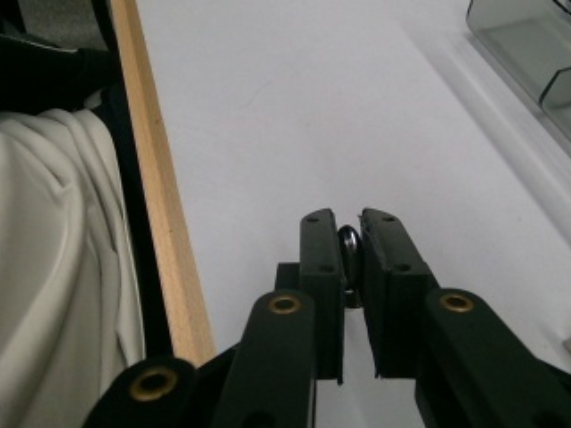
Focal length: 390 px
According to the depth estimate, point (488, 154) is 16 centimeters from the camera.
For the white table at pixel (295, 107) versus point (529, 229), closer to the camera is point (529, 229).
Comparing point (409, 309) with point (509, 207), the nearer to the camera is point (409, 309).
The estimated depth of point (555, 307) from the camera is 13 centimeters.
